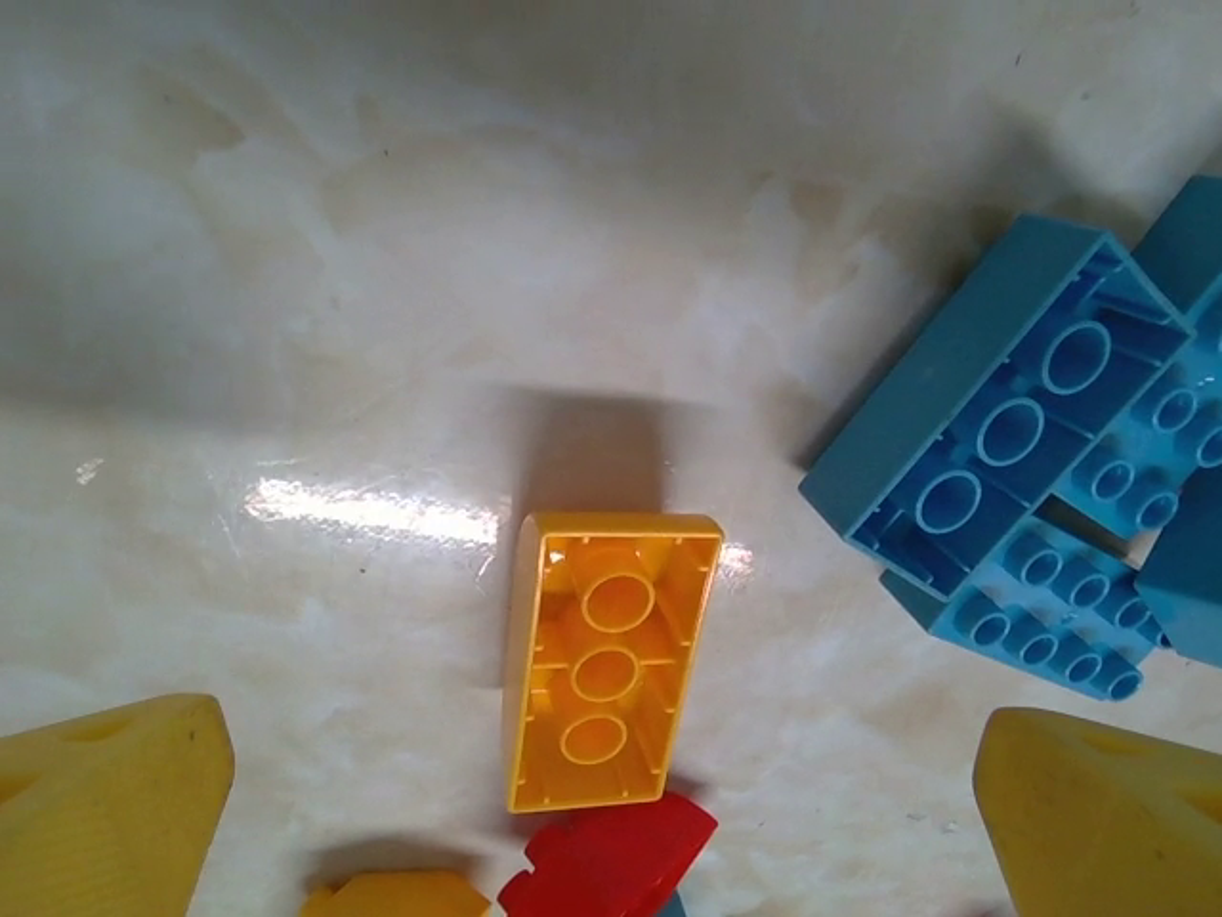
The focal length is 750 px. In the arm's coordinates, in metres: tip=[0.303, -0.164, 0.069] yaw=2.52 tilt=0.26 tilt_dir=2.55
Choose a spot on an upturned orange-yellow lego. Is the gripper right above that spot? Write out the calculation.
Upturned orange-yellow lego: pixel (608, 660)
Spot straight below the gripper: (544, 568)
Error right in the image ≈ 0.011 m
Error up in the image ≈ -0.020 m
Image right, in the arm's axes = (cos(yaw), sin(yaw)) = (cos(2.52), sin(2.52)) = (-0.813, 0.582)
Image up, in the arm's axes = (-sin(yaw), cos(yaw)) = (-0.582, -0.813)
Move = error right * image right + error up * image up = 0.011 * (-0.813, 0.582) + (-0.020) * (-0.582, -0.813) = (0.003, 0.023) m
New position = tip + move = (0.303, -0.164) + (0.003, 0.023) = (0.306, -0.141) m
Distance to move = sqrt(0.003^2 + 0.023^2) = 0.023 m
Lined up (within 0.02 m)? 0.023 >= 0.02, so no
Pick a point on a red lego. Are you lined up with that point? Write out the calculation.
Red lego: pixel (611, 860)
Spot straight below the gripper: (544, 568)
Error right in the image ≈ 0.012 m
Error up in the image ≈ -0.075 m
Image right, in the arm's axes = (cos(yaw), sin(yaw)) = (cos(2.52), sin(2.52)) = (-0.813, 0.582)
Image up, in the arm's axes = (-sin(yaw), cos(yaw)) = (-0.582, -0.813)
Move = error right * image right + error up * image up = 0.012 * (-0.813, 0.582) + (-0.075) * (-0.582, -0.813) = (0.034, 0.068) m
New position = tip + move = (0.303, -0.164) + (0.034, 0.068) = (0.337, -0.096) m
Distance to move = sqrt(0.034^2 + 0.068^2) = 0.076 m
Lined up (within 0.02 m)? 0.076 >= 0.02, so no
